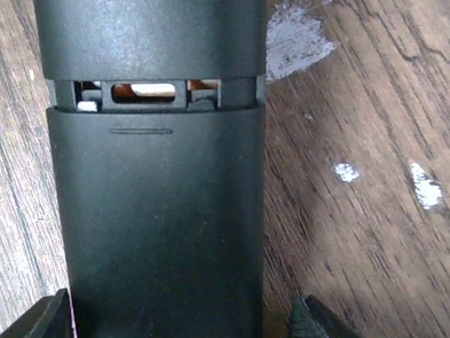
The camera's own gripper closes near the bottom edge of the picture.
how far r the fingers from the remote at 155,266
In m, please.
0.021m.
